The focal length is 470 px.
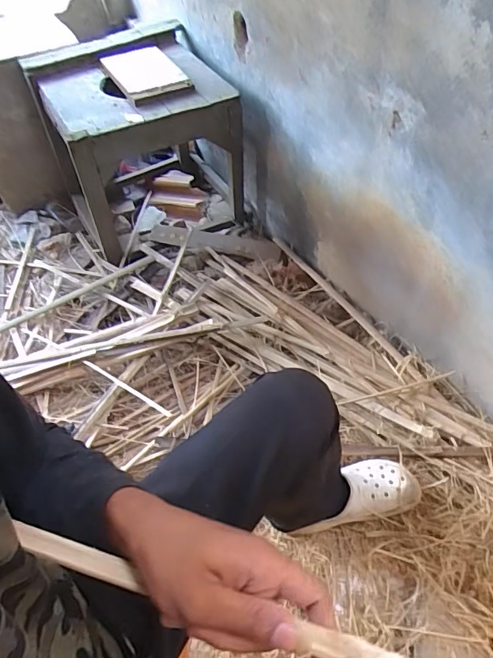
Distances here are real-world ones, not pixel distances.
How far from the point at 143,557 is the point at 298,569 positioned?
9.4 cm

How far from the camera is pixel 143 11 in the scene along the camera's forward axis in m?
1.474

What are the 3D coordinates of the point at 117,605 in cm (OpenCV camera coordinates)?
(-13.5, 29.0, 49.6)

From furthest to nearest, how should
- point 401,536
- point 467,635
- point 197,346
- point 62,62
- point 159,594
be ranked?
point 62,62
point 197,346
point 401,536
point 467,635
point 159,594

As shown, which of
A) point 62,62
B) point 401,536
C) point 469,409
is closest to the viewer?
point 401,536

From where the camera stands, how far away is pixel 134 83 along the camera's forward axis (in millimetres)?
1210

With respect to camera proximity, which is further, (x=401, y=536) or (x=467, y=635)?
(x=401, y=536)

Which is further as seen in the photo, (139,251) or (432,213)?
(139,251)

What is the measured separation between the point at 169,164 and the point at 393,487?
4.043ft

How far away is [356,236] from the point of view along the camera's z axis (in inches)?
42.88

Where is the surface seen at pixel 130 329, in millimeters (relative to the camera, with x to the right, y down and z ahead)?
(-273, 2, 1110)

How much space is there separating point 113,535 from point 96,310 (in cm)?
98.2

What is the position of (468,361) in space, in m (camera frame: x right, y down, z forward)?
(0.442, 0.064, 0.939)

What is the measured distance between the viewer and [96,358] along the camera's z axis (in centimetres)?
106.8

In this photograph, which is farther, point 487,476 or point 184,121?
point 184,121

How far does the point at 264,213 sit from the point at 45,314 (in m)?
0.677

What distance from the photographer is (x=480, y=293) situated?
82.5 centimetres

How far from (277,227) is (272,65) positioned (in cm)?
43.4

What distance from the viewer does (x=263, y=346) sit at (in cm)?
109.6

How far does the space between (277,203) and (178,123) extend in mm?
348

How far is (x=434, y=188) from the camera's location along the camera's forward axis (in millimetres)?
807

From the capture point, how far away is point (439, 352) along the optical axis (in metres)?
1.002

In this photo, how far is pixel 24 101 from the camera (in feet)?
4.085
